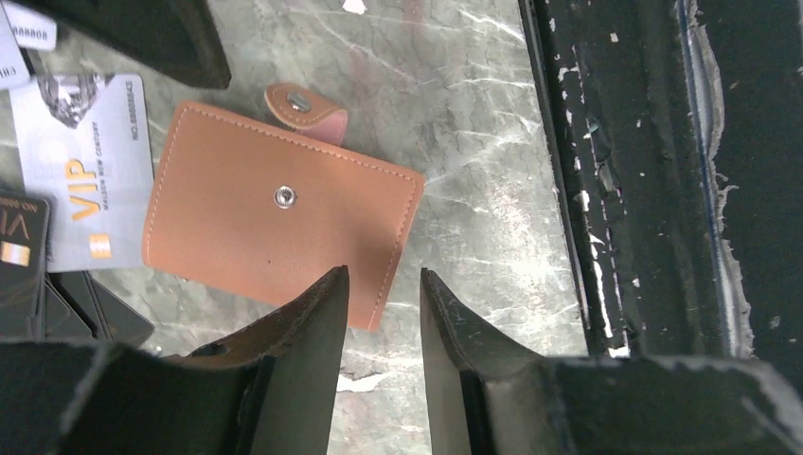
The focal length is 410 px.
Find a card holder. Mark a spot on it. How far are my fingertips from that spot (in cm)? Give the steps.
Where the fingertips would meet: pixel (383, 278), depth ~ 14.9 cm
Card holder: pixel (276, 208), depth ~ 17.0 cm
Forward = object depth - fingertip depth = 17.0 - 14.9 = 2.1 cm
Right of the fingertips ~ -4.5 cm
Down from the fingertips ~ -2.7 cm
Total distance = sqrt(forward**2 + right**2 + down**2) = sqrt(2.1**2 + (-4.5)**2 + (-2.7)**2) = 5.7 cm
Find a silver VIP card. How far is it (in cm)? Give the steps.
Location: (79, 113)
Opposite edges: (75, 75), (97, 268)
Span in the image = sqrt((97 - 75)**2 + (268 - 75)**2) = 194 px
True span ~ 8.5 cm
Depth = focal length * true span / span in the image = 410 * 8.5 / 194 = 18.0 cm
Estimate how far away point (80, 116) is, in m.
0.18
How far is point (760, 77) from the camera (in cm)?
19.0
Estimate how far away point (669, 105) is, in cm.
19.3
